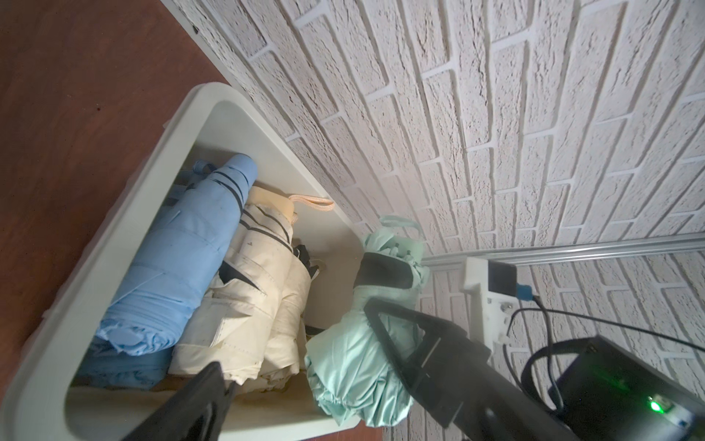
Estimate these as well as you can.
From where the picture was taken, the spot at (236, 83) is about 40.4 cm away.
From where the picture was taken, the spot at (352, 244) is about 36.7 cm away.
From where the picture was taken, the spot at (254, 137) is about 21.5 cm away.
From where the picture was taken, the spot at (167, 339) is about 13.5 cm away.
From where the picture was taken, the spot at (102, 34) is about 24.3 cm away.
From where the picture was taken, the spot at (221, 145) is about 22.1 cm away.
